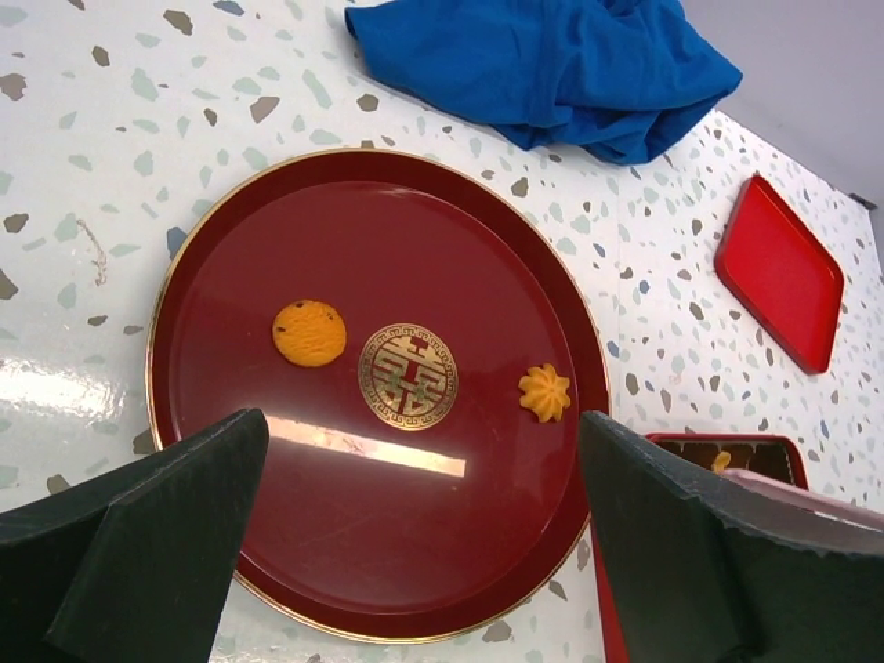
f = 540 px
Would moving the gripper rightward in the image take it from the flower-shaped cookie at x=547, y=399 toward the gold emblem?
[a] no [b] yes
a
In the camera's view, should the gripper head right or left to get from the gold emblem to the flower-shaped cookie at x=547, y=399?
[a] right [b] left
a
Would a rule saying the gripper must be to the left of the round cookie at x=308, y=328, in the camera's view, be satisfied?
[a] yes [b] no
b
